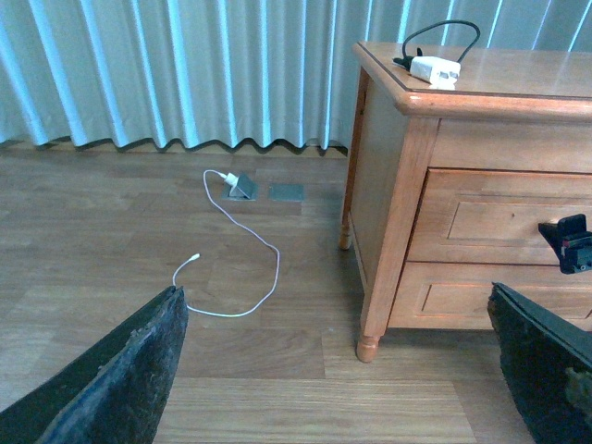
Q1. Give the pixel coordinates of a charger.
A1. x=435, y=69

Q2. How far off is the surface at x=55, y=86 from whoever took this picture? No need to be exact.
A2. approx. 54 in

